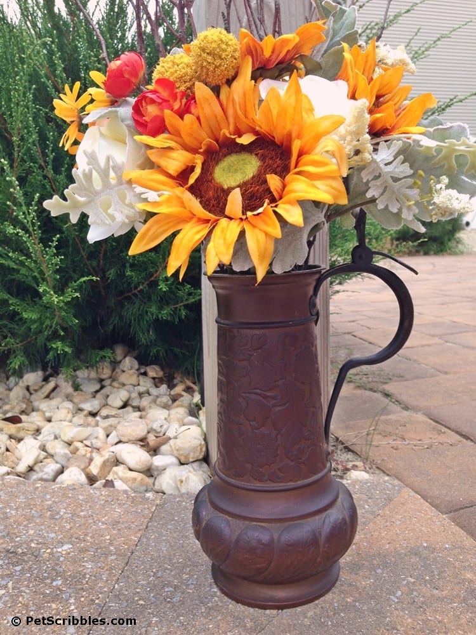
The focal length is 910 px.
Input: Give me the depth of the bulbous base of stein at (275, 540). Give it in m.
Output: ~0.687 m
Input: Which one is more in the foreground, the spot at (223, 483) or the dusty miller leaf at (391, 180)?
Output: The dusty miller leaf at (391, 180)
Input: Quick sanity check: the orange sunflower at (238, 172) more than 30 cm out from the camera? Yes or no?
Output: Yes
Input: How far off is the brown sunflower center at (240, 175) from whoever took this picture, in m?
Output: ~0.622 m
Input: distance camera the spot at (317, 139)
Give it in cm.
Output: ~59.8 cm
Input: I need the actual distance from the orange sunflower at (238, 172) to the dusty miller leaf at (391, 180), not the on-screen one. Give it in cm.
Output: ~10.4 cm
